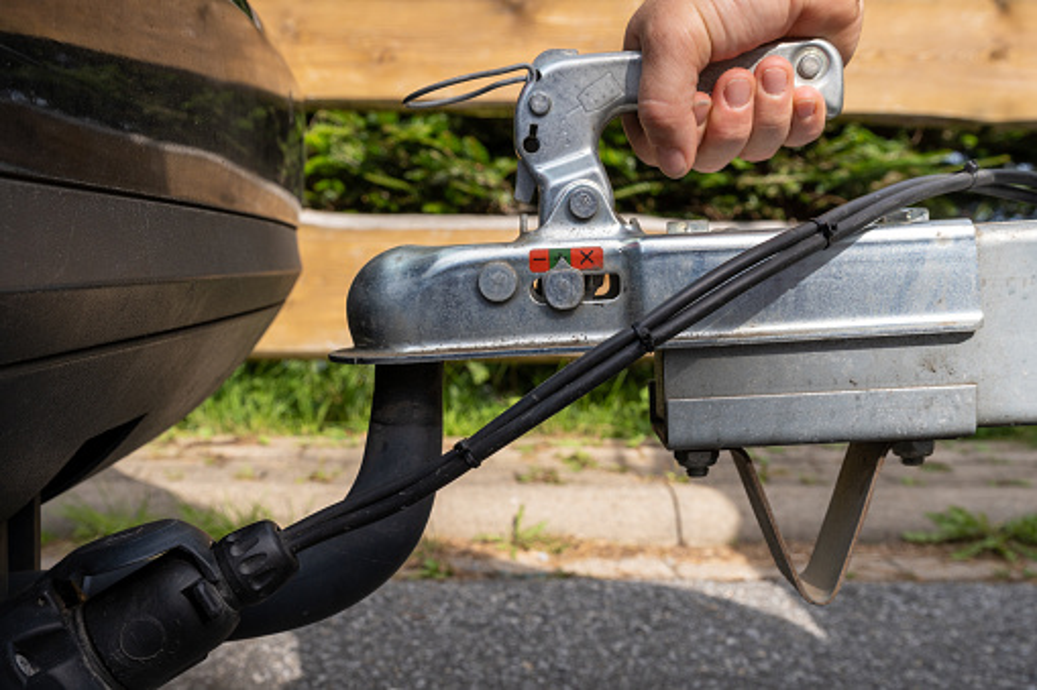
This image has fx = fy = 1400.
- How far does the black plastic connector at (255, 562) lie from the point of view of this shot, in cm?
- 60.8 cm
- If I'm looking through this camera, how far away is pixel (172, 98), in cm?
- 63.5 cm
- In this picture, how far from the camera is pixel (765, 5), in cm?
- 65.6 cm
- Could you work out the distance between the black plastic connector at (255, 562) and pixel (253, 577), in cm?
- 0.6 cm
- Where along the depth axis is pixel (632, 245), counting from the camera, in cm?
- 64.8 cm
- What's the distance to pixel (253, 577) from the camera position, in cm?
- 60.7 cm
